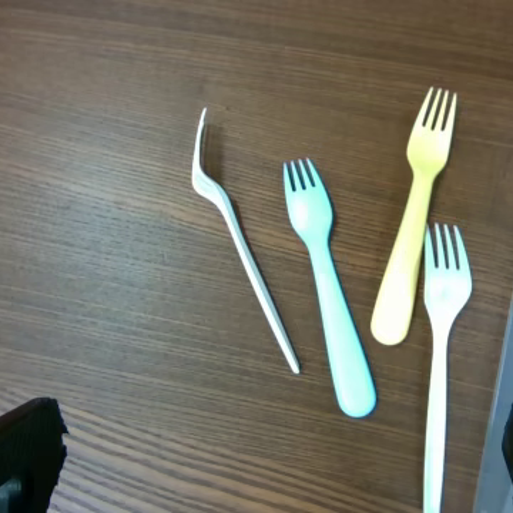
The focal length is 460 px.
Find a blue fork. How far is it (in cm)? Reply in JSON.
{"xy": [305, 191], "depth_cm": 27.6}
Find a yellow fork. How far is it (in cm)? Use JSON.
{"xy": [432, 133], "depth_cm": 28.7}
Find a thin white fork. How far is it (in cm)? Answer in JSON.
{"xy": [448, 272], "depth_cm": 26.6}
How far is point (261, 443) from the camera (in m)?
0.26
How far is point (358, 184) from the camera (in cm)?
28.8
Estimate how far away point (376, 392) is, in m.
0.27
